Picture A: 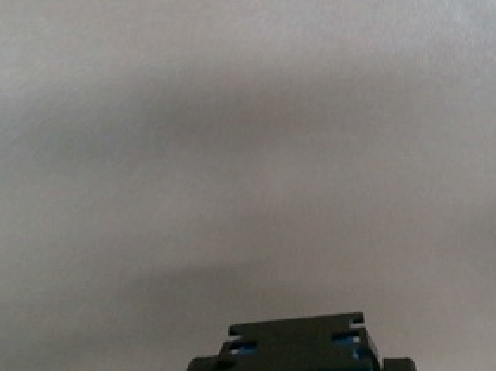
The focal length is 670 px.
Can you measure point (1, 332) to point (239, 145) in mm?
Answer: They're about 120 mm apart.
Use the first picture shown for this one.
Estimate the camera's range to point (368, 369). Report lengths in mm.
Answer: It's about 131 mm away.
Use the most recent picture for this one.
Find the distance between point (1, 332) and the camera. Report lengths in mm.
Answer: The depth is 275 mm.
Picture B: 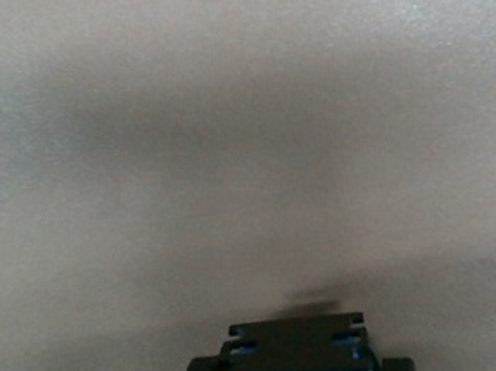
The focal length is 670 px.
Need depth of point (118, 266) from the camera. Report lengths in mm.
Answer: Somewhere near 176 mm.
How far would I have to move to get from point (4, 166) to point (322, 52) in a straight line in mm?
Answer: I'd say 84 mm.
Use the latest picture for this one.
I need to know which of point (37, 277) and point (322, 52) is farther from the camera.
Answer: Probably point (37, 277).
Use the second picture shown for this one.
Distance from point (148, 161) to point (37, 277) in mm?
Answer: Around 43 mm.
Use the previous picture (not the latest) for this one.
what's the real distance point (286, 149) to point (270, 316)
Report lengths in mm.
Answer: The distance is about 64 mm.
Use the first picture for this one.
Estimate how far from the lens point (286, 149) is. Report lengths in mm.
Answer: Somewhere near 239 mm.
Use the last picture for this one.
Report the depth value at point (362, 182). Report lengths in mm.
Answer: Depth: 161 mm.
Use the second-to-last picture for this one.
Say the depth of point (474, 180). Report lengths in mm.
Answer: Depth: 229 mm.
